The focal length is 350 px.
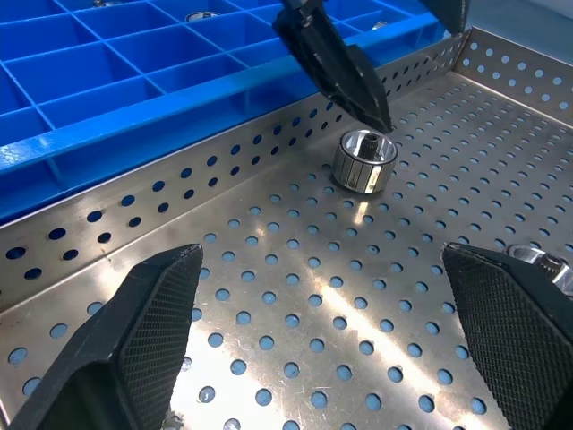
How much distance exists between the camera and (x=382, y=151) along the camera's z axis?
22.9cm

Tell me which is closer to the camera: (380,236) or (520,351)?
(520,351)

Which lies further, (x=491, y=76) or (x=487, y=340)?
(x=491, y=76)

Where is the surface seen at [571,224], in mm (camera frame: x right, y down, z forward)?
(194, 8, 233)

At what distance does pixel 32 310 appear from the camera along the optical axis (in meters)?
0.160

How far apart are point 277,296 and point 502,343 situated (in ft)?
0.374

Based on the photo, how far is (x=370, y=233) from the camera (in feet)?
0.693

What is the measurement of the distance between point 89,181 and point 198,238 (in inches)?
2.41

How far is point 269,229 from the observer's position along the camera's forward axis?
205 millimetres

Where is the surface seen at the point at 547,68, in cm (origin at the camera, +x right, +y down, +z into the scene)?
(23.5, -12.8, 30.9)

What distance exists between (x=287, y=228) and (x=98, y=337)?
15.2 centimetres

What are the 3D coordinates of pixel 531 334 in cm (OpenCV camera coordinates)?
(4.8, 2.3, 6.7)

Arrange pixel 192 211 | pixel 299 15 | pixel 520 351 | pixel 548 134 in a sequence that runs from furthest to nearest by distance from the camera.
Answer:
pixel 548 134
pixel 192 211
pixel 299 15
pixel 520 351

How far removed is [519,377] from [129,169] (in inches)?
6.50

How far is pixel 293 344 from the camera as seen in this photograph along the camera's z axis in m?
0.161

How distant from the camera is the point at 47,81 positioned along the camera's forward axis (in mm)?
213

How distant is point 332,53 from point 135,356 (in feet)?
0.532

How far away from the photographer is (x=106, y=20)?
254 mm

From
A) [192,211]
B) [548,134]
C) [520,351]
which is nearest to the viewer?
[520,351]

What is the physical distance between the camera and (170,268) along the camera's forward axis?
7.9 centimetres

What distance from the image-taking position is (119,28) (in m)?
0.261

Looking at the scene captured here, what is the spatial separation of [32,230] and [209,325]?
0.278ft

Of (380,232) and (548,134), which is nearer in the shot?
(380,232)
